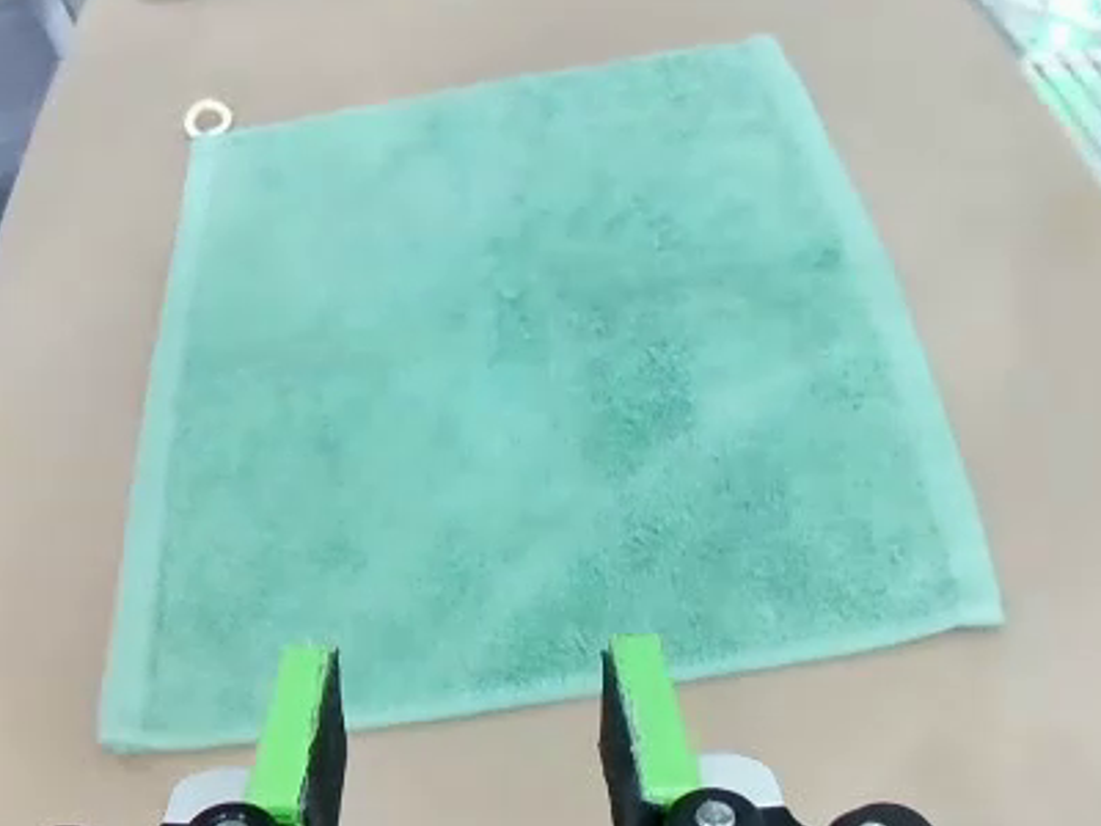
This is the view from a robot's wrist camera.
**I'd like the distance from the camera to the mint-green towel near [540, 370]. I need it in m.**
0.413

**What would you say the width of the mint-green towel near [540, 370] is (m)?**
0.338

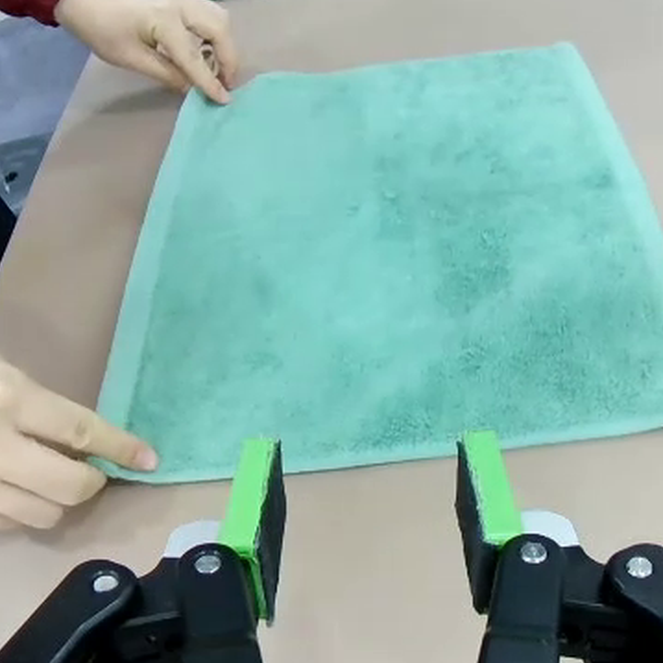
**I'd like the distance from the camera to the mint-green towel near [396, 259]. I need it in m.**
0.406

